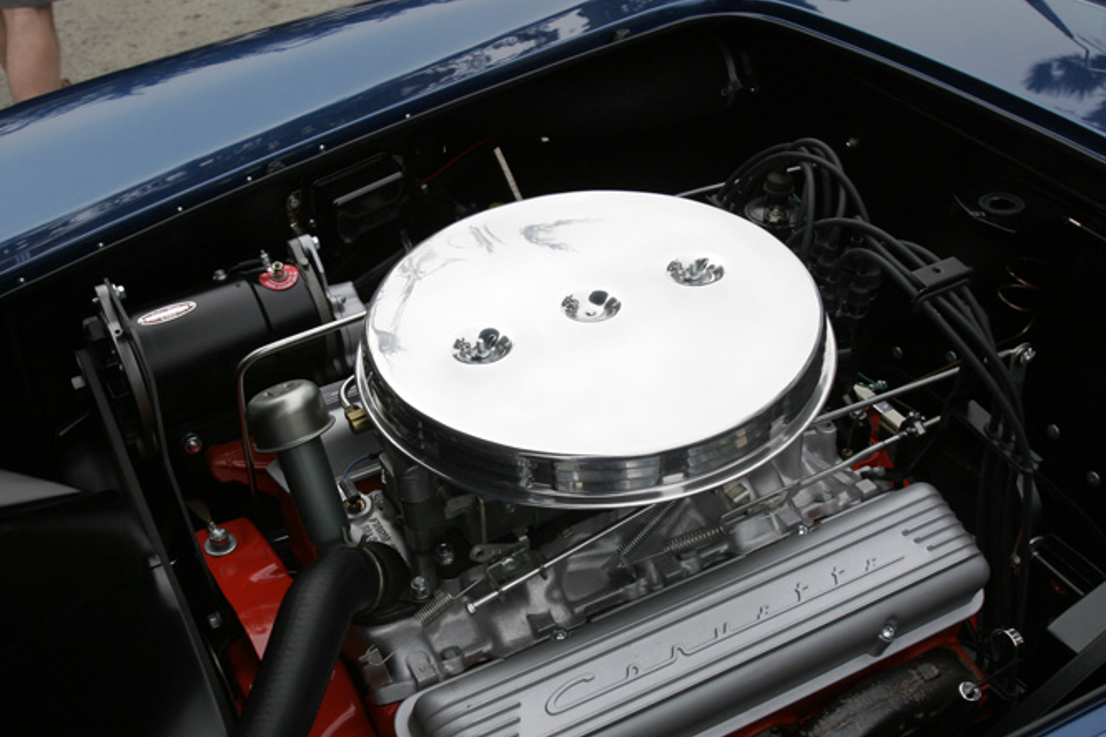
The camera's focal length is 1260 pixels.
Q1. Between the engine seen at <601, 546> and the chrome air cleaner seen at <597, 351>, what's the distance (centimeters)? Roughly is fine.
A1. Approx. 21 cm

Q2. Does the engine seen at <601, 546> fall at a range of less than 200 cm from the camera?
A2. Yes

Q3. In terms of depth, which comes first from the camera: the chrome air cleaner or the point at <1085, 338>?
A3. The chrome air cleaner

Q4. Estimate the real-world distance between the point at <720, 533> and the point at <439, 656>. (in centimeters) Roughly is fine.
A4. Approx. 29 cm

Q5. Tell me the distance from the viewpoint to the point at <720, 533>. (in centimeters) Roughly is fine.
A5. Approx. 118 cm

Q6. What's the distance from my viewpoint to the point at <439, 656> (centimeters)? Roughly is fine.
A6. Approx. 116 cm

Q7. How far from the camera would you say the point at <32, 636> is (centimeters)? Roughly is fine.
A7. Approx. 109 cm

